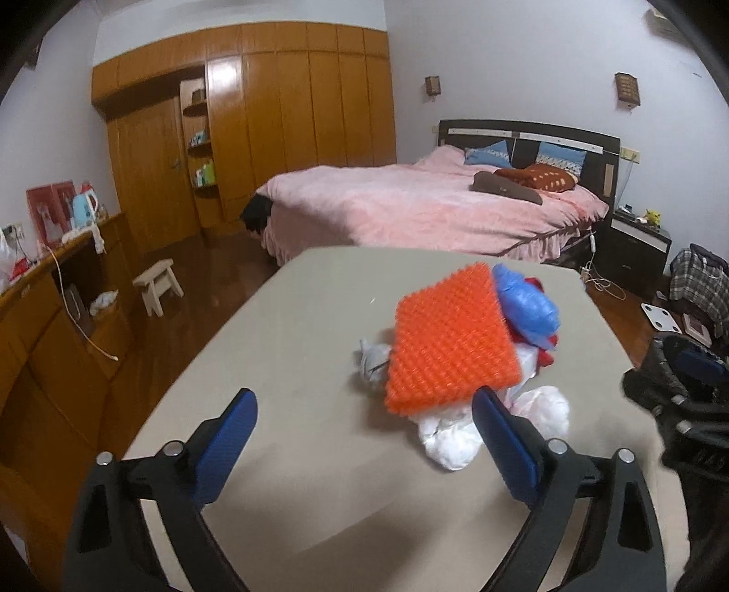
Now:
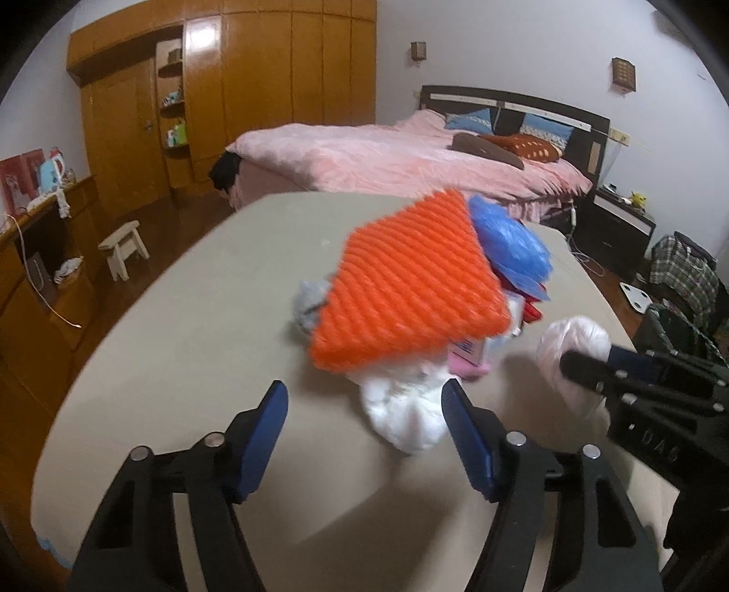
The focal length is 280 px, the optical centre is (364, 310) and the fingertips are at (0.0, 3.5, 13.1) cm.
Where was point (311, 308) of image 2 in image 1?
[376, 366]
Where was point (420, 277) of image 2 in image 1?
[460, 346]
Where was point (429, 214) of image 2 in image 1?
[463, 288]
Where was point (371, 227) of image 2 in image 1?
[417, 298]
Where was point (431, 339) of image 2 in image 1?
[470, 391]
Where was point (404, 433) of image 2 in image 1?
[449, 455]
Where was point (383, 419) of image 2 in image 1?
[434, 446]
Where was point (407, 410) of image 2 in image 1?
[451, 439]
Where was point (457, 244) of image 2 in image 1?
[485, 317]
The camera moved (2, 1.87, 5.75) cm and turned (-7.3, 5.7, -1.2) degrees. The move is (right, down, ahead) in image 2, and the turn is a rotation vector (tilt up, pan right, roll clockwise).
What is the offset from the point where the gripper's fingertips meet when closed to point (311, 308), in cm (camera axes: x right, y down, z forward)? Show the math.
Match in image 1: (376, 366)
Lens distortion: small
With the camera's turn undone = (376, 366) rotated by (7.3, -5.7, 1.2) degrees = (347, 330)
Disparity in x = 347 - 311 = 36 px
Pixels from centre = 347 - 364 = -17 px
Depth = (focal length × move right - pixels from centre × move ahead) / disparity = (280 × 2 - (-17) × 5.75) / 36 = (560 - (-97.75)) / 36 = 657.75 / 36 = 18.3 cm
Right of the camera = (x - centre x) × depth / focal length = (311 - 364) × 18.3 / 280 = -3.5 cm
Down from the camera = (y - centre y) × depth / focal length = (308 - 310) × 18.3 / 280 = -0.1 cm
From the fingertips = (right, down, depth) - fingertips = (-3.5, -0.1, 18.3) - (0.0, 3.5, 13.1) = (-3.5, -3.6, 5.2) cm
Is that point where the fingertips would close? no
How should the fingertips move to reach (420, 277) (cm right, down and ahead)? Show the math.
Match in image 1: (460, 346)
Lens distortion: too large to triangulate
Depth ≈ 13.8 cm
Right of the camera = (x - centre x) × depth / focal length = (420 - 364) × 13.8 / 280 = 2.8 cm
Down from the camera = (y - centre y) × depth / focal length = (277 - 310) × 13.8 / 280 = -1.6 cm
From the fingertips = (right, down, depth) - fingertips = (2.8, -1.6, 13.8) - (0.0, 3.5, 13.1) = (2.8, -5.1, 0.7) cm
Is that point where the fingertips would close? no
